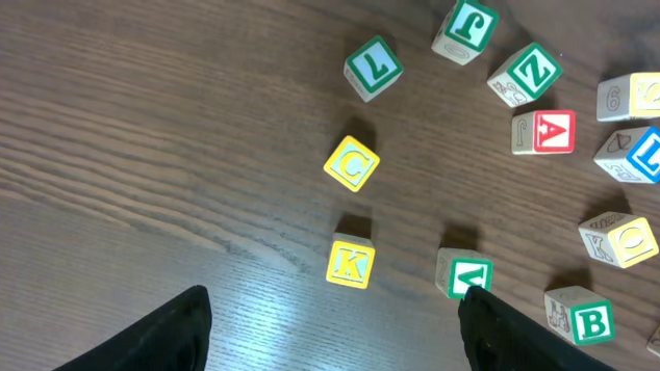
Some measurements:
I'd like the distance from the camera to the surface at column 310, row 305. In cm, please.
27.1
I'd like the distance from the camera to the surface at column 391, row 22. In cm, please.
26.0
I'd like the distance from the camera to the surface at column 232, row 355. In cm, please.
27.4
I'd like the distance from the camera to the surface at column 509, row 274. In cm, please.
27.0
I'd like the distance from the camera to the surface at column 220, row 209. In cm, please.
26.7
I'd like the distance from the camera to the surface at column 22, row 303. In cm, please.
27.1
